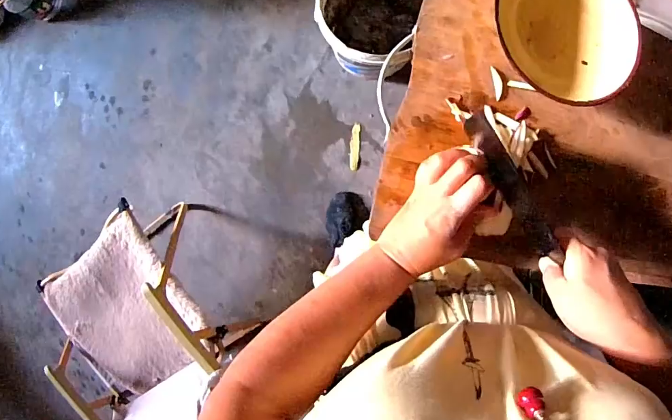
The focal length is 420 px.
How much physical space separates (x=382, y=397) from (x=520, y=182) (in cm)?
31.5

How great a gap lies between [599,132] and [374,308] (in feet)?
1.13

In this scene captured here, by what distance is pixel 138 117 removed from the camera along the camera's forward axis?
1371mm

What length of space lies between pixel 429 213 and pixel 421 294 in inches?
4.04

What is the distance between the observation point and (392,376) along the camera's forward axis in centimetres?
24.8

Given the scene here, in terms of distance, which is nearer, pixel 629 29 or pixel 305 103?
pixel 629 29

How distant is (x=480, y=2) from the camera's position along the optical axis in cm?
42.5

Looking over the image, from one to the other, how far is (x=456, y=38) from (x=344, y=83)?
2.782ft

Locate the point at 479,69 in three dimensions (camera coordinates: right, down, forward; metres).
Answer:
(0.157, -0.161, 0.435)

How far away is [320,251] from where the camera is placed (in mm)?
1388

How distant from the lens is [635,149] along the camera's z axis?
436 millimetres

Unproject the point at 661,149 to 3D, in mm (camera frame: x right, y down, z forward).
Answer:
(431, -78, 433)

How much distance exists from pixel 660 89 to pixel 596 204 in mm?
195

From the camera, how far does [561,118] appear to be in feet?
1.43

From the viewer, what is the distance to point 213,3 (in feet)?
4.32

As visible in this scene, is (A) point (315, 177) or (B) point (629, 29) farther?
(A) point (315, 177)

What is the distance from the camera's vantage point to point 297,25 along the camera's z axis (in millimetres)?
1297

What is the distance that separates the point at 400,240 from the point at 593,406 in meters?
0.24

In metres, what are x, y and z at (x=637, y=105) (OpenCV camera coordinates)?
(0.384, -0.136, 0.426)

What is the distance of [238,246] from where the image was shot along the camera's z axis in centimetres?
142.3
